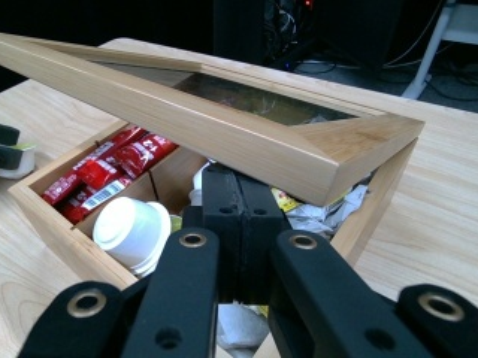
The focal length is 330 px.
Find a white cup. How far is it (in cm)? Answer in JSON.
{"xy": [132, 228], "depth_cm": 19.8}
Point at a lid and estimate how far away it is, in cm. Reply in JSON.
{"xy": [314, 158], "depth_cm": 8.3}
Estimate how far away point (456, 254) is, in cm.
25.4
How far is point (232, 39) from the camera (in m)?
1.388
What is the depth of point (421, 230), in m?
0.274
